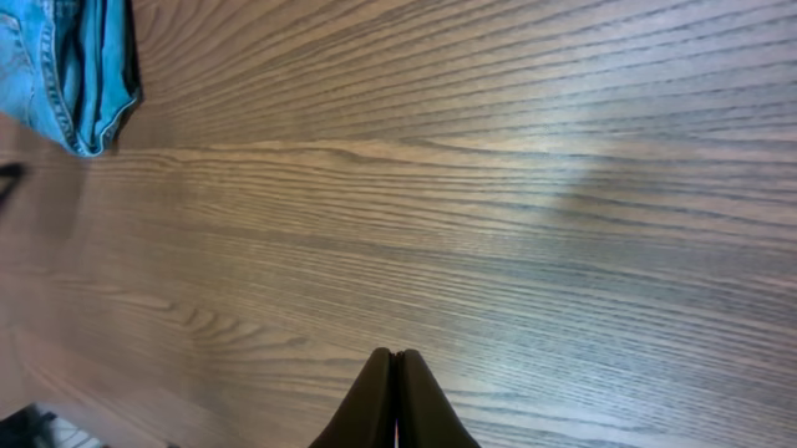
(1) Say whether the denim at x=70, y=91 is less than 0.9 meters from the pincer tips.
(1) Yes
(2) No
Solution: 1
